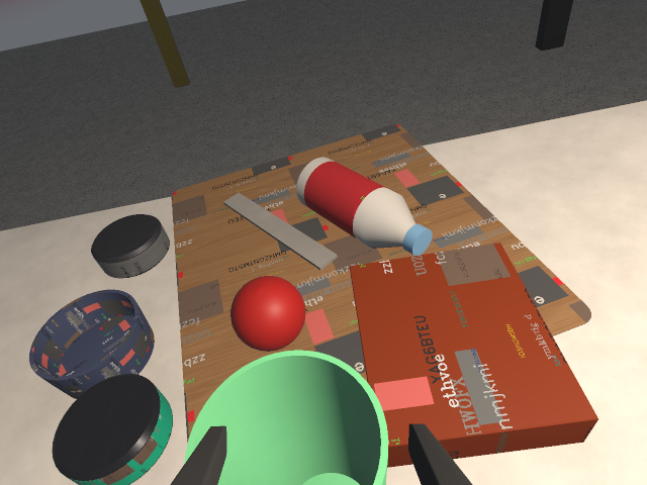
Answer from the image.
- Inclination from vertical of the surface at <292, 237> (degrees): 90
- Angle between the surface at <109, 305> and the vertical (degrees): 4
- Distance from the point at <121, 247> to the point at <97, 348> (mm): 122
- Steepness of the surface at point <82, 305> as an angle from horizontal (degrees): 85
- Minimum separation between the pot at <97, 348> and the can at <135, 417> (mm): 5
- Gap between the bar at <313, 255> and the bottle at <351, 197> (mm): 27
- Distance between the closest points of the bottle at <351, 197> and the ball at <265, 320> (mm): 95
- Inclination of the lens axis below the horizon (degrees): 42
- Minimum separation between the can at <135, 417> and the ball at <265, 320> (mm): 77
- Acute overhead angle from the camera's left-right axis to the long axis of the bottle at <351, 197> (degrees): 50
